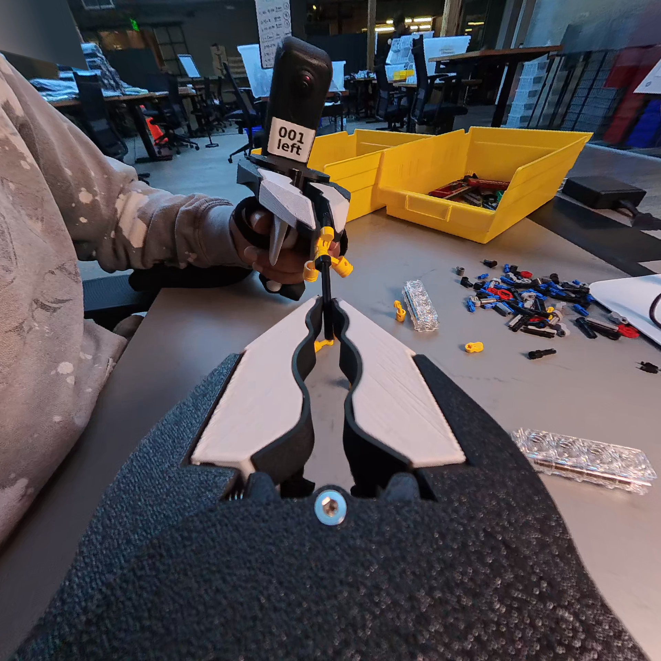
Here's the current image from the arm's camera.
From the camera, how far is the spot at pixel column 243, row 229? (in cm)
26.7
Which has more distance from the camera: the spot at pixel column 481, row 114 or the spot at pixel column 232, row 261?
spot at pixel column 481, row 114
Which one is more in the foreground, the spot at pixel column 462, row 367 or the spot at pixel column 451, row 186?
spot at pixel column 462, row 367
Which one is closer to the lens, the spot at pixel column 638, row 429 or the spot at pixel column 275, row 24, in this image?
spot at pixel column 638, row 429
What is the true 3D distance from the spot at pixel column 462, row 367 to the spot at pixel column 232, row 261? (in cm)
27.1
